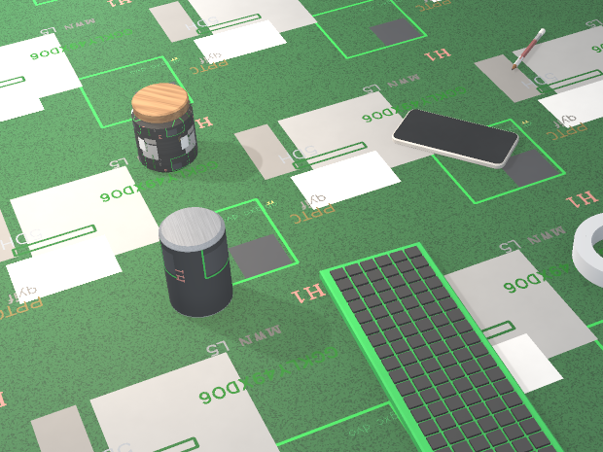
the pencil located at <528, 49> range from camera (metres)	1.7
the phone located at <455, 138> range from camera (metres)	1.6
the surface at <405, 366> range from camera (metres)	1.3
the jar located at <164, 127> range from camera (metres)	1.5
